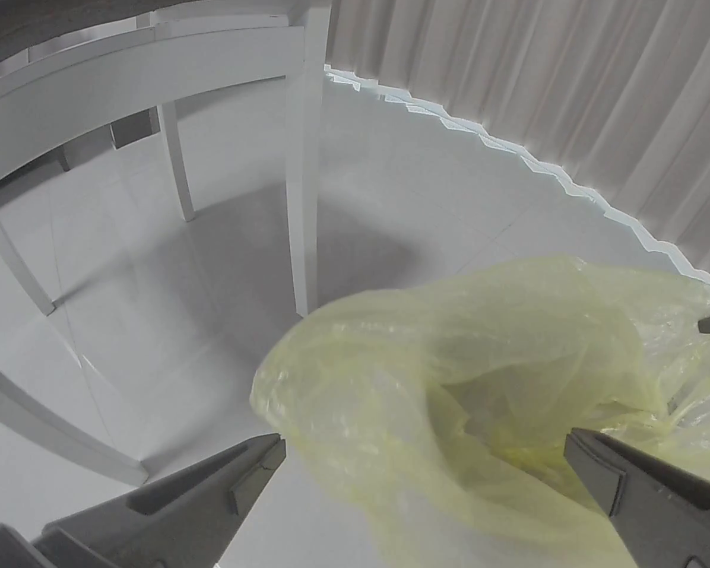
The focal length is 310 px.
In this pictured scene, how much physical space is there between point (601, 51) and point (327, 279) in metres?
1.221

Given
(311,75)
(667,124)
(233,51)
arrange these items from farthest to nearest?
(667,124) > (311,75) > (233,51)

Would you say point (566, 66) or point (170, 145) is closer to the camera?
point (170, 145)

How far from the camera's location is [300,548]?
0.920ft

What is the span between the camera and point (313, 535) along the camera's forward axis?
0.291 m

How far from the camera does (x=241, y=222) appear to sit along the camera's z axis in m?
0.639

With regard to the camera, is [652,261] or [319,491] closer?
[319,491]

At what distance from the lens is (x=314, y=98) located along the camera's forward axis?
0.858 ft

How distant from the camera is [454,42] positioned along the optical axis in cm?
110.3

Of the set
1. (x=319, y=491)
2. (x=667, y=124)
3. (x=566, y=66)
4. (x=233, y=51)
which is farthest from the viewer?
(x=566, y=66)

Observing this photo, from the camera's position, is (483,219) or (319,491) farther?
(483,219)

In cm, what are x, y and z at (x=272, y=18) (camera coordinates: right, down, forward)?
(-6.8, -19.0, 18.1)

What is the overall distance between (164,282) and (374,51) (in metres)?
1.525

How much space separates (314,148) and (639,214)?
1273 mm

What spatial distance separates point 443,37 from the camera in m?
1.108

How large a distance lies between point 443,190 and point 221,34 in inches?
29.41

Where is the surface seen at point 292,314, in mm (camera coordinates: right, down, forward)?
(-101, 48, 497)

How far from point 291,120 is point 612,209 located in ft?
4.073

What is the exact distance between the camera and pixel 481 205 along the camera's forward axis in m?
0.796

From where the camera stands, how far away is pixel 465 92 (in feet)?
3.822

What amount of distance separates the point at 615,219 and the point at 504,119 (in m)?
0.620

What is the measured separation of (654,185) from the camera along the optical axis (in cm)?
76.7

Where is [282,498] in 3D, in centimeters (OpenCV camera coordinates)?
(-9.5, 24.9, 31.7)
